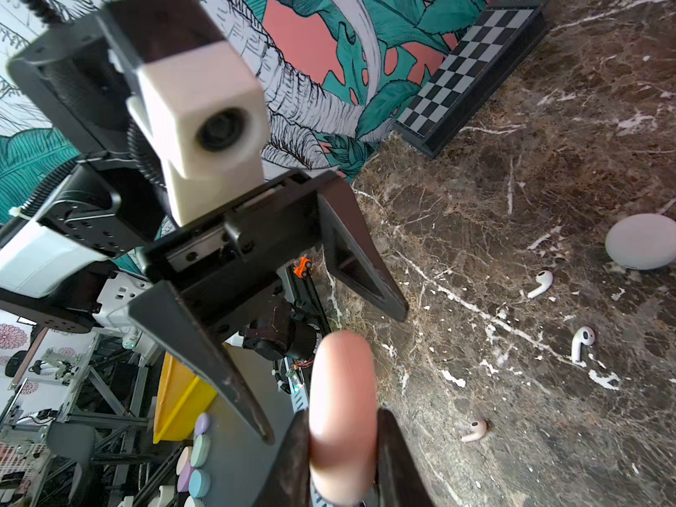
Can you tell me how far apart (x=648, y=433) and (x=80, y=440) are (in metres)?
2.537

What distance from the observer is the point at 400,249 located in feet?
1.585

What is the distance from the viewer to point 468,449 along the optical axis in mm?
295

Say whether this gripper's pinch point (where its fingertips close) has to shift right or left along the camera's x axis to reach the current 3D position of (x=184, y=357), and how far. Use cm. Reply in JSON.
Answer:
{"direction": "left", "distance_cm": 6.4}

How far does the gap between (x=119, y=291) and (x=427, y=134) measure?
1.624ft

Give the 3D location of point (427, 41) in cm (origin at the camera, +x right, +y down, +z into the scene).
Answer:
(19.5, -43.2, 63.2)

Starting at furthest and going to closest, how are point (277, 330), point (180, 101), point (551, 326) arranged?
point (277, 330), point (551, 326), point (180, 101)

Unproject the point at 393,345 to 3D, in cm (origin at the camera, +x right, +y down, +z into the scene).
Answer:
(8.1, 12.8, 41.4)

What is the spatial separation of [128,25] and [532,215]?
0.400 metres

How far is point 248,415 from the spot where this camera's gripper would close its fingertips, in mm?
42

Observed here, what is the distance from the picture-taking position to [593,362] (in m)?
0.255

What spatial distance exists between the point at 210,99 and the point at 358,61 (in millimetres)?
618

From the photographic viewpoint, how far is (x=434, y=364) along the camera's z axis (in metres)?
0.358

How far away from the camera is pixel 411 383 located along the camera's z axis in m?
0.370

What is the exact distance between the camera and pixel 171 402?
2.236 feet

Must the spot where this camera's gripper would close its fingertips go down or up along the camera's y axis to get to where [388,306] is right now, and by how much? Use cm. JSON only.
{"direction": "up", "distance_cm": 2.6}

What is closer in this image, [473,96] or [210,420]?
[473,96]

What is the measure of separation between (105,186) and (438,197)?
0.426 metres

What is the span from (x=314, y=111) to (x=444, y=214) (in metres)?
0.367

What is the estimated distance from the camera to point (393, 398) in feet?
1.240

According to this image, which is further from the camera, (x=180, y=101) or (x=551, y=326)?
(x=551, y=326)

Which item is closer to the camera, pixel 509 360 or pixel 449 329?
pixel 509 360

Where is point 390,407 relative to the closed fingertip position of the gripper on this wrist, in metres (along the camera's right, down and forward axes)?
(0.072, 0.141, 0.285)

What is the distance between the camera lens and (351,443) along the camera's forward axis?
74 mm

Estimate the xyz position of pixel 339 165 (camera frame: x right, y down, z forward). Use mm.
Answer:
(5, -202, 710)

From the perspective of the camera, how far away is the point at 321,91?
24.15 inches

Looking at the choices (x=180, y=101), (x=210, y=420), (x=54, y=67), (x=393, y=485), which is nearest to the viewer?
(x=393, y=485)
